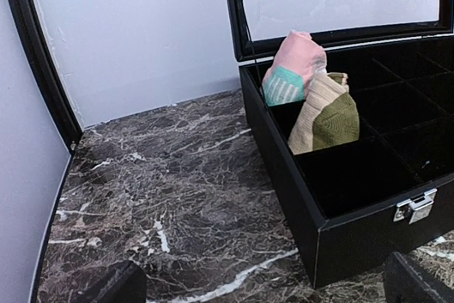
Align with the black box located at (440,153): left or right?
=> right
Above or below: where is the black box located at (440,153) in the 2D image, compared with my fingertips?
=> above
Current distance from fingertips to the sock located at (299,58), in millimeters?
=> 228 millimeters
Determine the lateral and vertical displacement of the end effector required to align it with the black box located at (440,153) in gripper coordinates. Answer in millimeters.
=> right: 159 millimeters and down: 31 millimeters
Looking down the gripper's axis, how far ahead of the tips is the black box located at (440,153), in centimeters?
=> 13.6 centimeters
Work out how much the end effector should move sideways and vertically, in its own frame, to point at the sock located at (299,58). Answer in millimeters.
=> right: 36 millimeters and up: 29 millimeters
